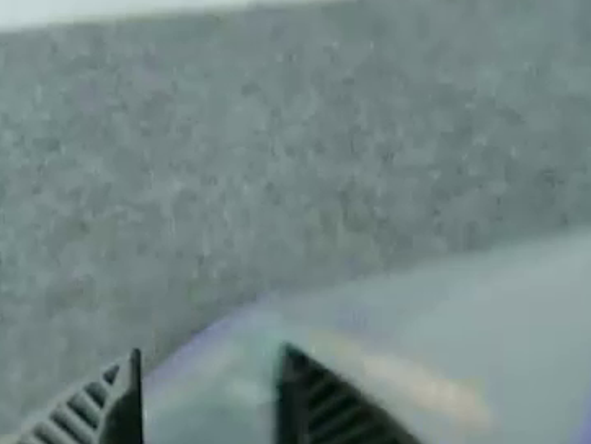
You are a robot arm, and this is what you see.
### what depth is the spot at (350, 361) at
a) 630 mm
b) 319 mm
b

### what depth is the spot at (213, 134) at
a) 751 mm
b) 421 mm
b

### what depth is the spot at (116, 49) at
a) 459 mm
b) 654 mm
a

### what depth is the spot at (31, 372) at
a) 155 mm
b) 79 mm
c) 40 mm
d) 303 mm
d

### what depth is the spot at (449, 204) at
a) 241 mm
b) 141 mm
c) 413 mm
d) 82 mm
c

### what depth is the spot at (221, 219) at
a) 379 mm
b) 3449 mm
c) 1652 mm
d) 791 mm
a

